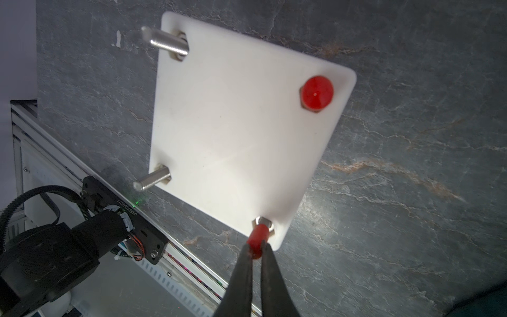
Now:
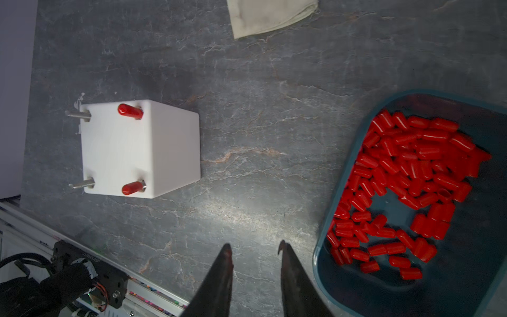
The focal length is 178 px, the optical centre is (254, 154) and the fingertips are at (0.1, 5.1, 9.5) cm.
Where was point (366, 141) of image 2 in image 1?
out of view
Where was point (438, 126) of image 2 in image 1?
out of view
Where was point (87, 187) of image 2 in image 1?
[159, 182]
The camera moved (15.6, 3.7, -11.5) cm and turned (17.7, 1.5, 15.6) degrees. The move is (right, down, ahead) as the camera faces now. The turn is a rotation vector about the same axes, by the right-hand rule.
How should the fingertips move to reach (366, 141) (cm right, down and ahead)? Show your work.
Same point in image 1: out of view, so can't triangulate
Depth by eye ≈ 23.8 cm
Right of the camera ≈ 15.0 cm
Down from the camera ≈ -1.5 cm
From the fingertips = (right, down, depth) - fingertips = (15.0, -1.5, 23.8) - (0.1, 5.1, 9.5) = (14.9, -6.6, 14.3) cm
If I closed now, would that point be between the fingertips? no
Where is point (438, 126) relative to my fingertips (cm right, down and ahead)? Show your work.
Same point in image 1: out of view, so can't triangulate
Depth by eye ≈ 21.6 cm
Right of the camera ≈ 22.4 cm
Down from the camera ≈ -3.1 cm
From the fingertips = (right, down, depth) - fingertips = (22.4, -3.1, 21.6) - (0.1, 5.1, 9.5) = (22.3, -8.2, 12.1) cm
If I closed now, would that point be between the fingertips? no
